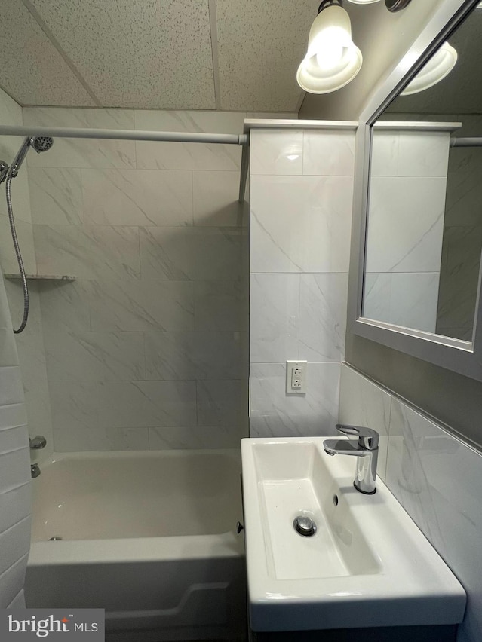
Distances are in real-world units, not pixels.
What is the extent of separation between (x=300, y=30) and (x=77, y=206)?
1.35 meters

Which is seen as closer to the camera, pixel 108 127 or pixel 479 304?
pixel 479 304

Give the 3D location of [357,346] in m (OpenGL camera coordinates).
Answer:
(0.40, -0.09, -0.89)

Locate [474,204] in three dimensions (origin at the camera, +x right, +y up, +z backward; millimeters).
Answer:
(424, 212, -470)

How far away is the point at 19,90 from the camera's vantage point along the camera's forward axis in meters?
1.32

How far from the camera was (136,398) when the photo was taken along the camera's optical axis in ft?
5.32

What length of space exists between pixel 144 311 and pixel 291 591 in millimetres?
1419

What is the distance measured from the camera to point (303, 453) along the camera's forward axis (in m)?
0.89

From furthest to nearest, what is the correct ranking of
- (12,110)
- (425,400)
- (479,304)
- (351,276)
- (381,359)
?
(12,110)
(351,276)
(381,359)
(425,400)
(479,304)

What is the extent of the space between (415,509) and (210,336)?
4.02 feet

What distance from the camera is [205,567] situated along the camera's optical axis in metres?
0.94

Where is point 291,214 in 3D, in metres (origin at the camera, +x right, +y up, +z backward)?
(0.18, 0.38, -0.93)

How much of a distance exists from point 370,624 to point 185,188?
1762mm

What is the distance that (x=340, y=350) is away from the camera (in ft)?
3.23

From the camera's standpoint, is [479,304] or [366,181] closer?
[479,304]

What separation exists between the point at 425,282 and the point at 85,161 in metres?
1.77

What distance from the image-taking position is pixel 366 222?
0.84 m

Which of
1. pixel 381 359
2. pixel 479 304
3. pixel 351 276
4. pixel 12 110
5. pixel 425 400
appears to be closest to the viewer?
pixel 479 304

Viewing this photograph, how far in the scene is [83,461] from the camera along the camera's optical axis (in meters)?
1.61

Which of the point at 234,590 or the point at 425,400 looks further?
the point at 234,590

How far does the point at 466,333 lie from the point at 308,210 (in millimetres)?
645

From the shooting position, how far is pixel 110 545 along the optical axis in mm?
959

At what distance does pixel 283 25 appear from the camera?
1.00 metres
